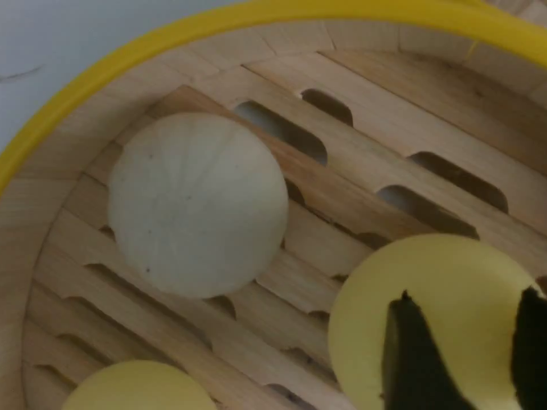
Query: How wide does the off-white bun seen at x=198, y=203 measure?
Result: 5.2 centimeters.
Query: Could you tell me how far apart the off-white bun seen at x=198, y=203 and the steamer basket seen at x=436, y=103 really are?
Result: 7.6 centimeters.
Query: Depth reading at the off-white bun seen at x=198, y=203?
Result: 13.8 centimeters.
